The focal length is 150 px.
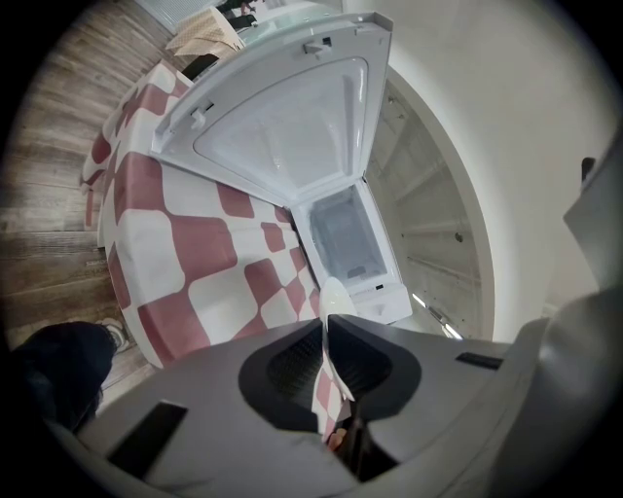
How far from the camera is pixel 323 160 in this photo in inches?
9.71

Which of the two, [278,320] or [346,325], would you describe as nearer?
[346,325]

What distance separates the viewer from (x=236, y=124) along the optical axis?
0.363 feet

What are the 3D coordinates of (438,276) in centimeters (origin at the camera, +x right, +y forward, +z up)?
(326.3, 324.1, -74.7)

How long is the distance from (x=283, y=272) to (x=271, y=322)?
115mm

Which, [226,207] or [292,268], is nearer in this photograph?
[226,207]

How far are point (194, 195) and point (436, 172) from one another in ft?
11.53

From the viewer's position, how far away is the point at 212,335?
11.5cm

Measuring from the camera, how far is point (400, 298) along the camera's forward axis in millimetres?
367

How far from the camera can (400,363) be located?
4.8cm

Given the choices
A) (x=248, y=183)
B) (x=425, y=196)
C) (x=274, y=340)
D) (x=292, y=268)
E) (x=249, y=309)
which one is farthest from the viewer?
(x=425, y=196)

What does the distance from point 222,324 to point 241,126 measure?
0.683 ft

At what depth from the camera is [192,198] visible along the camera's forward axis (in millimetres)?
140

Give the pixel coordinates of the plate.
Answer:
[333, 300]

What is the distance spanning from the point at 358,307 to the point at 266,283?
0.922ft

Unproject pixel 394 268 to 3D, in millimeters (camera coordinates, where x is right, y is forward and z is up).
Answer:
(225, 392, -58)

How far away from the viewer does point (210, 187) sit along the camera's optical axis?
17.4 cm

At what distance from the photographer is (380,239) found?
15.39 inches
